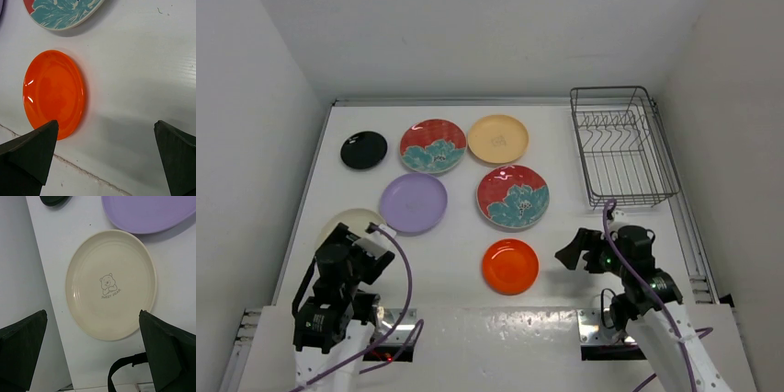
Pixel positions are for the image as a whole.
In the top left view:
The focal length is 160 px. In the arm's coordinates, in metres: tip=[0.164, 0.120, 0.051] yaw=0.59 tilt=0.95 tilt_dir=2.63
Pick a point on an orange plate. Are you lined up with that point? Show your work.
Orange plate: pixel (53, 91)
Spot straight below the gripper: (134, 114)
Offset right in the picture ≈ -0.147 m
Offset up in the picture ≈ 0.030 m
Picture right, in the arm's axes = (cos(yaw), sin(yaw)) = (cos(0.59), sin(0.59)) = (0.831, 0.556)
Picture up, in the arm's axes = (-sin(yaw), cos(yaw)) = (-0.556, 0.831)
Move = offset right * picture right + offset up * picture up = -0.147 * (0.831, 0.556) + 0.030 * (-0.556, 0.831) = (-0.139, -0.057) m
Goal = tip + move = (0.164, 0.120) + (-0.139, -0.057) = (0.025, 0.063) m
Length of the move = sqrt((-0.139)^2 + (-0.057)^2) = 0.150 m
Lined up (within 0.02 m)? 0.150 >= 0.02, so no
